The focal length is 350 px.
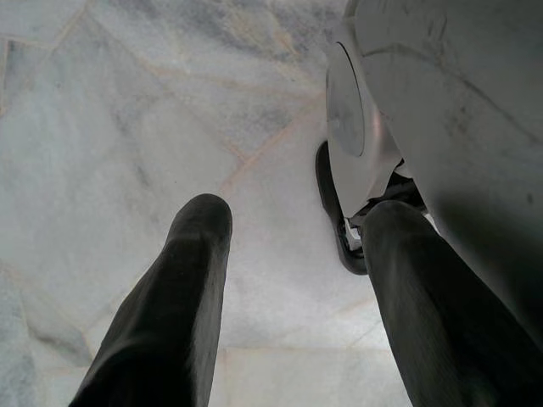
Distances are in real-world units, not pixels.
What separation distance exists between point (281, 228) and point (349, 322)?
0.609 feet

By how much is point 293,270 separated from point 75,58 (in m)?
0.459

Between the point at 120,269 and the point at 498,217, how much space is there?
1.894 feet

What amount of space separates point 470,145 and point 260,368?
563 mm

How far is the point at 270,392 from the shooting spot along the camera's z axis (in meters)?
0.566

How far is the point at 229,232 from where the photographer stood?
0.098 meters

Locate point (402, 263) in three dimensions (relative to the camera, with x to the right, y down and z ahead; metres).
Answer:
(0.028, 0.013, 0.076)

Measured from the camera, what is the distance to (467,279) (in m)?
0.065

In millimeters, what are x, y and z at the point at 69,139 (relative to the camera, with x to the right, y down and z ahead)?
(-318, -102, 529)

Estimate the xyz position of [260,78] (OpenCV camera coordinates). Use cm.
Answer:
(-2.0, -18.2, 49.3)

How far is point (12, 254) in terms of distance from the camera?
22.17 inches

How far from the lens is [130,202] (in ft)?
1.770

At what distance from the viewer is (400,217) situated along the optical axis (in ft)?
0.288

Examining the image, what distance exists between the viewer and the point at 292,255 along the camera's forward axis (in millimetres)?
532

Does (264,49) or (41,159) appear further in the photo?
(41,159)

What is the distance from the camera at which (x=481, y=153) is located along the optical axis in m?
0.075

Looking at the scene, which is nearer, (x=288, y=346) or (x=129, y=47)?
(x=129, y=47)

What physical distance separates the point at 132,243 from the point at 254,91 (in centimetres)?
30.5

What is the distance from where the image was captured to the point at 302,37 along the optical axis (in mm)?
481

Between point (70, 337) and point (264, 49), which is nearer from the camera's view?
point (264, 49)

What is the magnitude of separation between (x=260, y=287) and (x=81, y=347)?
1.062ft
